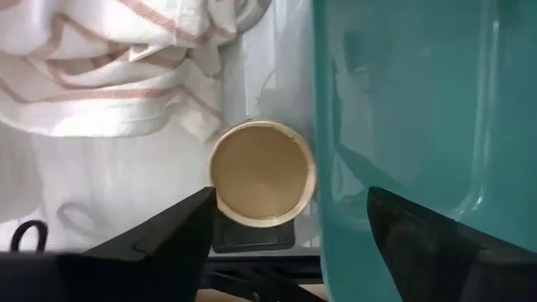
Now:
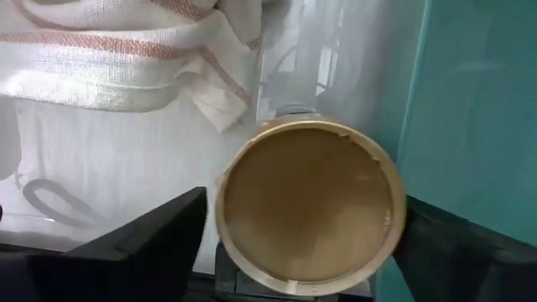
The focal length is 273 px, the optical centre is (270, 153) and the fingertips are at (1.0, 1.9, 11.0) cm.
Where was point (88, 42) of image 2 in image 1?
[105, 94]
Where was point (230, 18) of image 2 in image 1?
[196, 62]
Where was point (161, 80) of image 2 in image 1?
[156, 112]
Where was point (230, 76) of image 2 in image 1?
[204, 101]
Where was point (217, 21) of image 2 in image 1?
[188, 66]
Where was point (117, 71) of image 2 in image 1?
[127, 110]
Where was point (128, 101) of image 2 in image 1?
[136, 128]
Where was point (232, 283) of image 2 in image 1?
[221, 232]
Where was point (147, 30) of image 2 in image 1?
[142, 80]
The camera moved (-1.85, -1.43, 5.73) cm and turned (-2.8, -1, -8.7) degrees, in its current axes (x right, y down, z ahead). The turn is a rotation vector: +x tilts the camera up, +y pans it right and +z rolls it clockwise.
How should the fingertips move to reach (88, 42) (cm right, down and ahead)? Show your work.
Match in image 1: (105, 94)
Lens distortion: small
Corrected for the turn = (105, 94) rotated by (2.8, 1, 8.7) degrees = (121, 56)
Disparity in x = 121 - 88 = 33 px
Pixels from centre = 121 - 270 = -149 px
Depth = (focal length * move right - pixels from centre * move ahead) / disparity = (273 * (-1.85) - (-149) * 5.73) / 33 = (-505.05 - (-853.77)) / 33 = 348.72 / 33 = 10.6 cm
Right of the camera: about -7.2 cm
Down from the camera: about -4.4 cm
Offset = (right, down, depth) - fingertips = (-7.2, -4.4, 10.6) - (1.0, 1.9, 11.0) = (-8.2, -6.3, -0.4) cm
Between the fingers? no
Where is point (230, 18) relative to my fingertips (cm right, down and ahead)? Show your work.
Match in image 1: (196, 62)
Lens distortion: small, but there's too little parallax to triangulate reliably
Estimated depth: about 14.1 cm
Right of the camera = (x - centre x) * depth / focal length = (230 - 270) * 14.1 / 273 = -2.1 cm
Down from the camera = (y - centre y) * depth / focal length = (18 - 153) * 14.1 / 273 = -7.0 cm
Offset = (right, down, depth) - fingertips = (-2.1, -7.0, 14.1) - (1.0, 1.9, 11.0) = (-3.1, -8.9, 3.1) cm
Between the fingers? no
